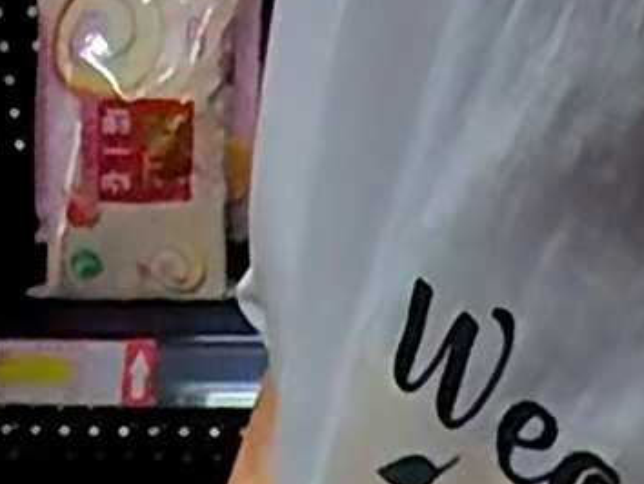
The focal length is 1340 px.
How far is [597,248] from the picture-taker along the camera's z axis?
242 mm

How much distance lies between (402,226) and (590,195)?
56 mm

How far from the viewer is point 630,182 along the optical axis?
0.235 m

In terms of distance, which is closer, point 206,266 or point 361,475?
point 361,475

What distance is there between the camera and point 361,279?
12.03 inches

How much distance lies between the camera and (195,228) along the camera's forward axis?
722 mm

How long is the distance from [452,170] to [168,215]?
1.470 feet

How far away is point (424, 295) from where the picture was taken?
281 millimetres

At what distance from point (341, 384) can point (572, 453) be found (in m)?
0.077

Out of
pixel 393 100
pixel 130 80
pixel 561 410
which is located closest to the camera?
pixel 561 410

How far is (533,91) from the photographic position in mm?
254

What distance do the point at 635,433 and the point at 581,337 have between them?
0.072 feet

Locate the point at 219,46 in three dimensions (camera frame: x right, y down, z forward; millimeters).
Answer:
(-55, -104, 712)

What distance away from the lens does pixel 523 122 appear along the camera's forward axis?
256 millimetres

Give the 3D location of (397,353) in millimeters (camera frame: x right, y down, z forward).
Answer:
(16, 24, 289)

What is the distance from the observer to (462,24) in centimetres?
27.8

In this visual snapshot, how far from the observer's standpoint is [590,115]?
24.0 cm

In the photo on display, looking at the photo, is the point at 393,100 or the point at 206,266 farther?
the point at 206,266

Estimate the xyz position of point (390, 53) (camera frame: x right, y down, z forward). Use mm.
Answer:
(15, -41, 297)

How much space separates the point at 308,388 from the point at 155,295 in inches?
16.16

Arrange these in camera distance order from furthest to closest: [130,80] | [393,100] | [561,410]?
[130,80]
[393,100]
[561,410]

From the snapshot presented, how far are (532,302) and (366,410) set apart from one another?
5.9cm

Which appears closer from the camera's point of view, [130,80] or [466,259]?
[466,259]
